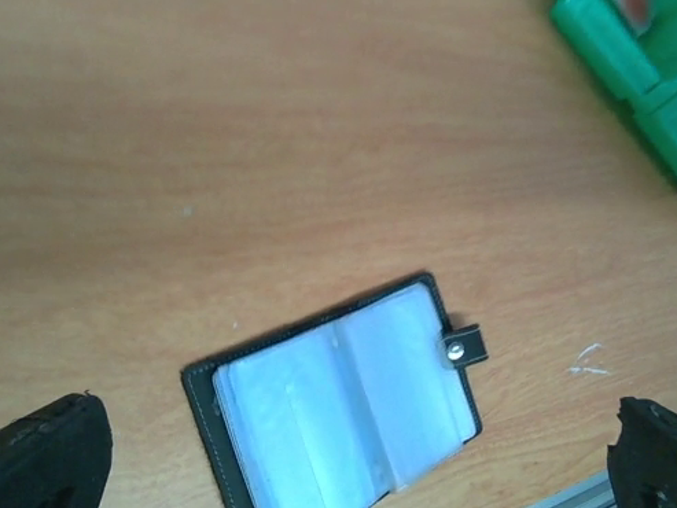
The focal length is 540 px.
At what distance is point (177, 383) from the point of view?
25.0cm

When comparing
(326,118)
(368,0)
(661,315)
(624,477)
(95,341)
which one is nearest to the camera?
(624,477)

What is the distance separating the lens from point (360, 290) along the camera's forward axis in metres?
0.304

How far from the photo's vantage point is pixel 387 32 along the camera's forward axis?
0.342 m

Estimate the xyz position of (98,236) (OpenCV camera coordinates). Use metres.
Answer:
(-0.107, -0.008, 0.243)

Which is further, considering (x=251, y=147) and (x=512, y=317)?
(x=512, y=317)

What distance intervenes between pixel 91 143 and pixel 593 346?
356 millimetres

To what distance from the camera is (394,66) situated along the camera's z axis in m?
0.341

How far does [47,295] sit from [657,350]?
1.434 ft

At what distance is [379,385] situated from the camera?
0.941 ft

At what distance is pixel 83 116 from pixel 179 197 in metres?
0.056

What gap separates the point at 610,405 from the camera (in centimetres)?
39.3

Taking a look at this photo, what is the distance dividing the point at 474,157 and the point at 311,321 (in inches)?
6.56

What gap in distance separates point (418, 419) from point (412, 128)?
0.579ft

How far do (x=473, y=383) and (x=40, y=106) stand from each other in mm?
277

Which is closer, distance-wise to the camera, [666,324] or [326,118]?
[326,118]

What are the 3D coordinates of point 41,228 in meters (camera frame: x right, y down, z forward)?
(-0.127, -0.011, 0.233)

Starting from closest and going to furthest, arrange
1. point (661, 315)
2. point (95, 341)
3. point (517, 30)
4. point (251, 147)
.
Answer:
point (95, 341)
point (251, 147)
point (517, 30)
point (661, 315)

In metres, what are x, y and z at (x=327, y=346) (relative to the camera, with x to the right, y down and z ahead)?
(-0.005, 0.047, 0.278)

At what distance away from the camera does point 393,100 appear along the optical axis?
33.6 centimetres

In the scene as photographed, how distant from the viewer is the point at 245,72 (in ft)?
0.949

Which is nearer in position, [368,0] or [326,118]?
[326,118]

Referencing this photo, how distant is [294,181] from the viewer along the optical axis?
0.294 metres
